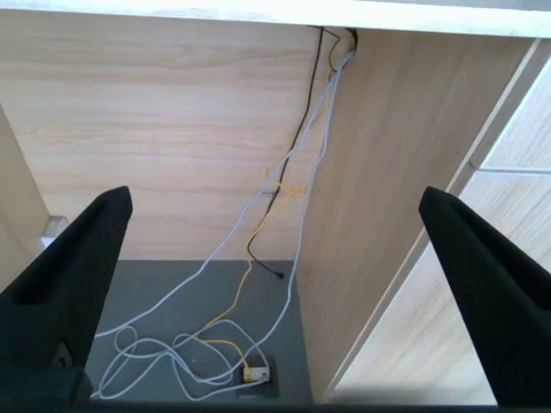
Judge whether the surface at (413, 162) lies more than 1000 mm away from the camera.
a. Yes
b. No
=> b.
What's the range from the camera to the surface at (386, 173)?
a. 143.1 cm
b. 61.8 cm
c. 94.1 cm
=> b.
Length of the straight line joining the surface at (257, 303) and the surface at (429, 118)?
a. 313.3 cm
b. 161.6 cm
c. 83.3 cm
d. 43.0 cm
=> c.
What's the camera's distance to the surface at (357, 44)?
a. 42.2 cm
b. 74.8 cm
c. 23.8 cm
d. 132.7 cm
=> b.
